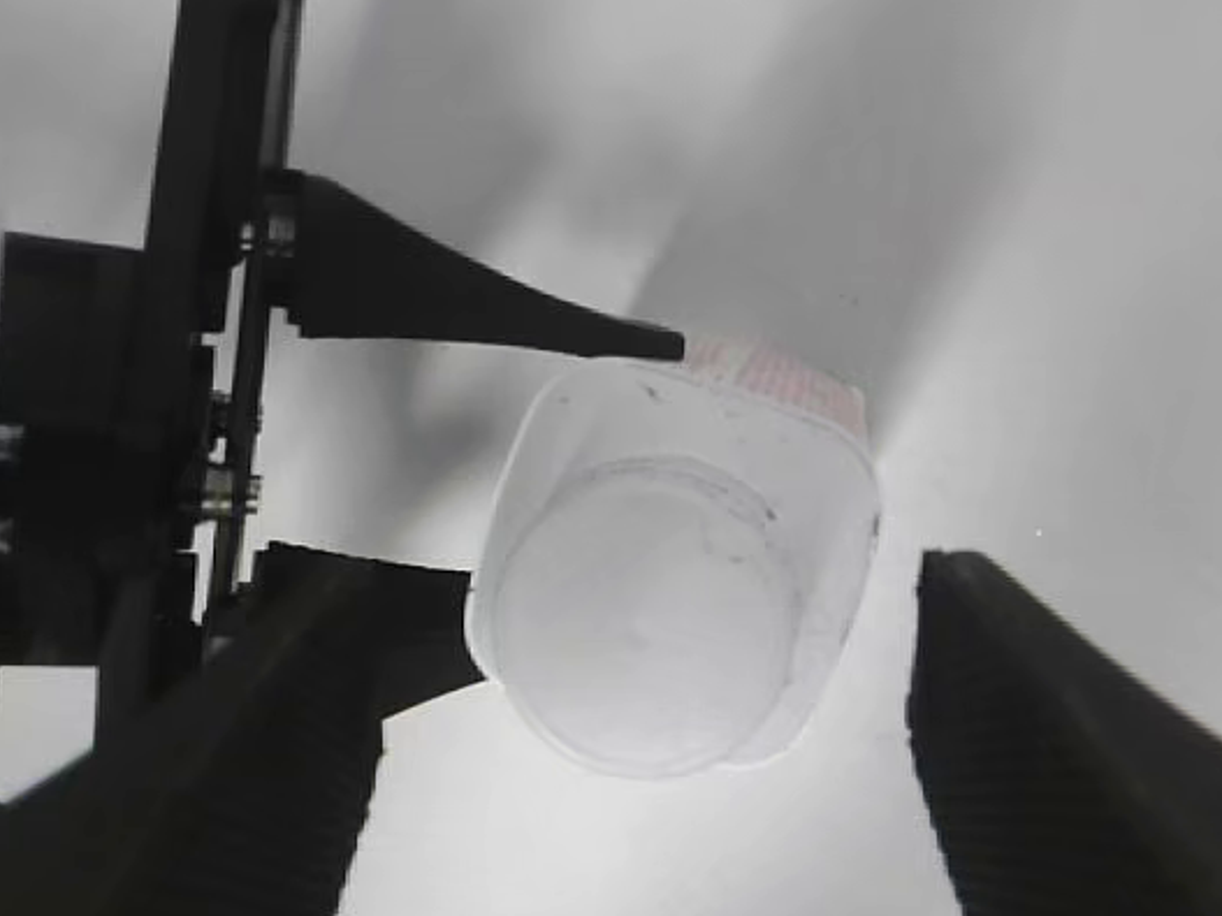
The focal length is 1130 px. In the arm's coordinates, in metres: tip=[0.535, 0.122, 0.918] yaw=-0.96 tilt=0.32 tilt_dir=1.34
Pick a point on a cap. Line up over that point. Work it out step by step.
Cap: pixel (643, 618)
Going straight down, the gripper lands at: (687, 560)
Error right in the picture ≈ -0.007 m
Error up in the picture ≈ -0.008 m
Picture right, in the arm's axes = (cos(yaw), sin(yaw)) = (cos(-0.96), sin(-0.96)) = (0.574, -0.819)
Picture up, in the arm's axes = (-sin(yaw), cos(yaw)) = (0.819, 0.574)
Move = error right * picture right + error up * picture up = -0.007 * (0.574, -0.819) + (-0.008) * (0.819, 0.574) = (-0.011, 0.001) m
Goal = tip + move = (0.535, 0.122) + (-0.011, 0.001) = (0.524, 0.123) m
Distance to move = sqrt((-0.011)^2 + 0.001^2) = 0.011 m
Lined up to begin with (within 0.02 m)? 0.011 < 0.02, so yes
